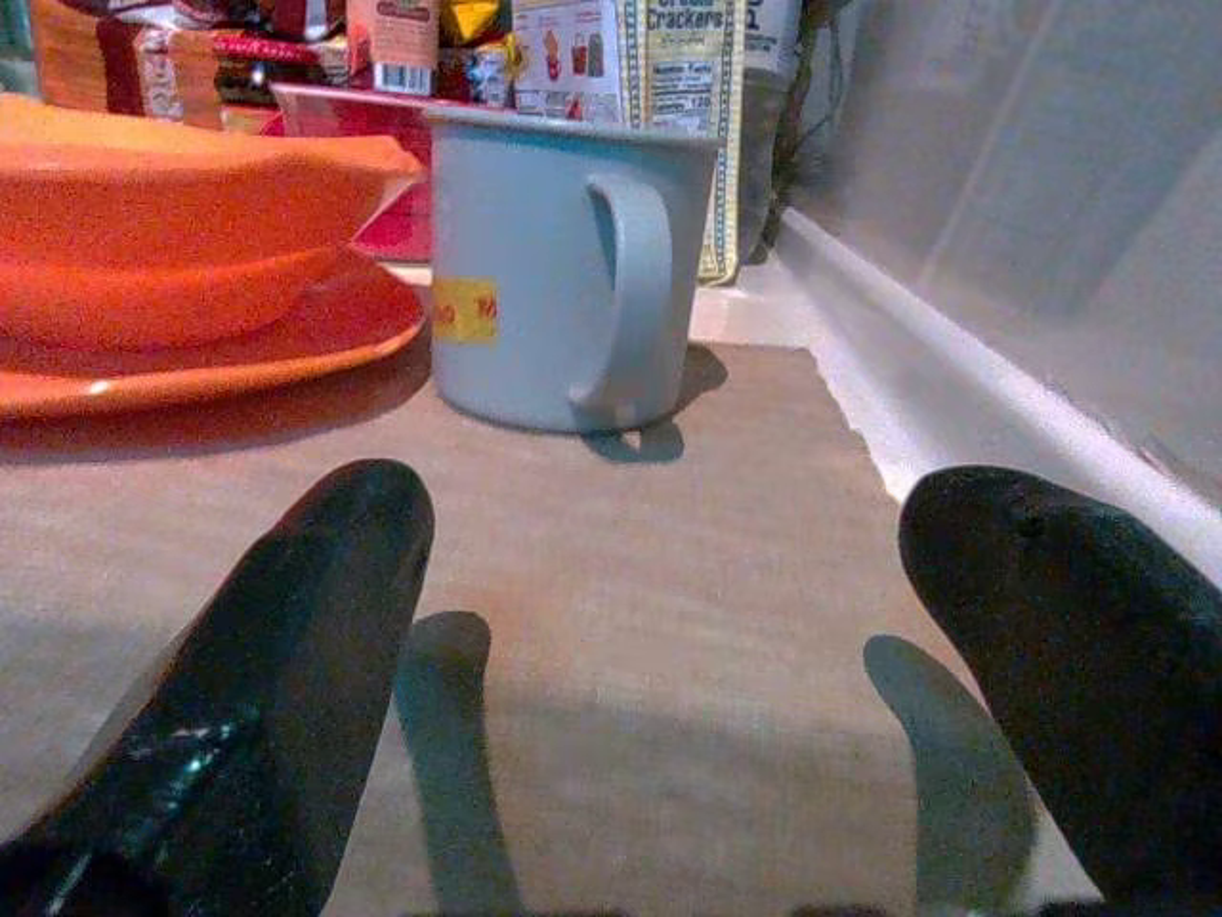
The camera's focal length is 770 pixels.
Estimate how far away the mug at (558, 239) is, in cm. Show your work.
Physical size ≈ 7.2 cm
Edge pixels: (536, 429), (572, 123)
Apparent size = √((572 - 536)² + (429 - 123)²) = 308 px
Distance = focal length × physical size / apparent size = 770 × 7.2 / 308 = 18.0 cm
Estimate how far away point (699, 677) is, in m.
0.12
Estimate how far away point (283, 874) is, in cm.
6.1
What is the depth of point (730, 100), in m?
0.40
